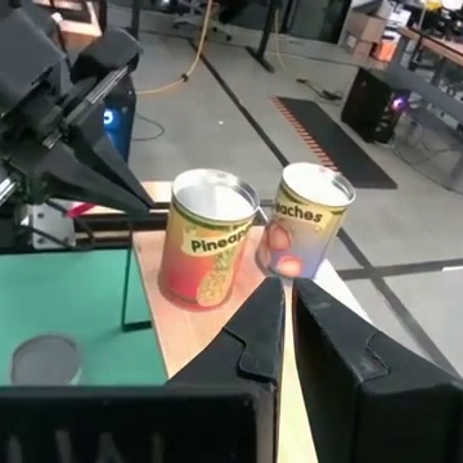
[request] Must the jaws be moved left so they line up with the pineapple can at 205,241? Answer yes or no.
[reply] yes
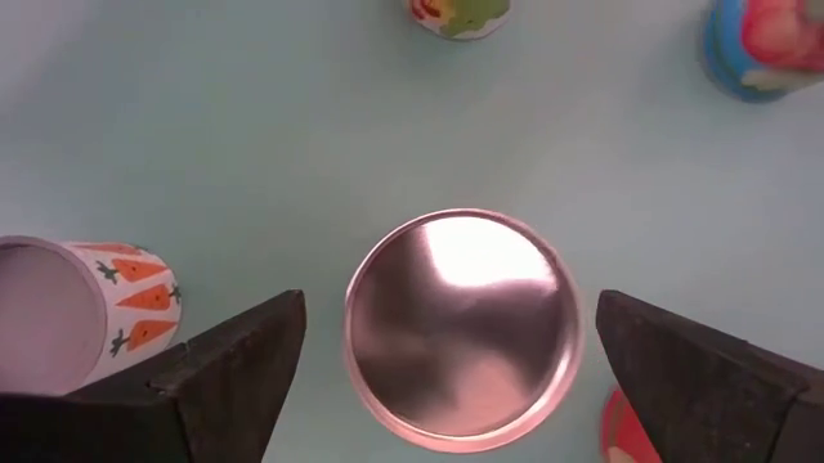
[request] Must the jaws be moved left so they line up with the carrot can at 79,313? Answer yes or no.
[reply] yes
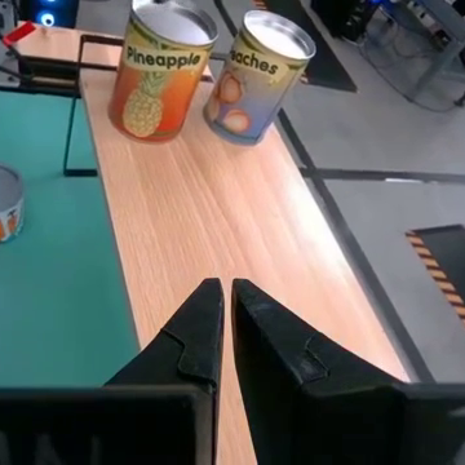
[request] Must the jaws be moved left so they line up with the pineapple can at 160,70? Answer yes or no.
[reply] yes
